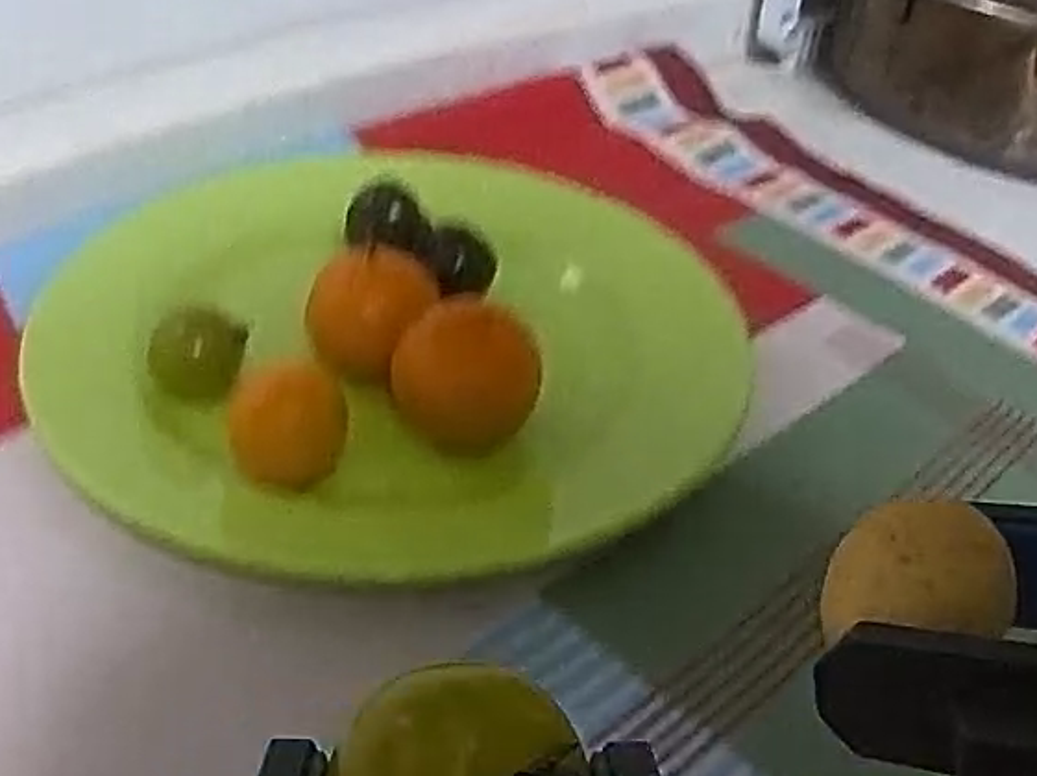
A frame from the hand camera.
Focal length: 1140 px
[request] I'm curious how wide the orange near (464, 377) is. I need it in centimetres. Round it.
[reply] 4 cm
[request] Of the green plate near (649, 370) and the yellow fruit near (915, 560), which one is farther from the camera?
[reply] the green plate
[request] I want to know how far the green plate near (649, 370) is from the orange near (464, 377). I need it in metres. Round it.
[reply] 0.07 m
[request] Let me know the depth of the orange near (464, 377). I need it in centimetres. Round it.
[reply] 29 cm
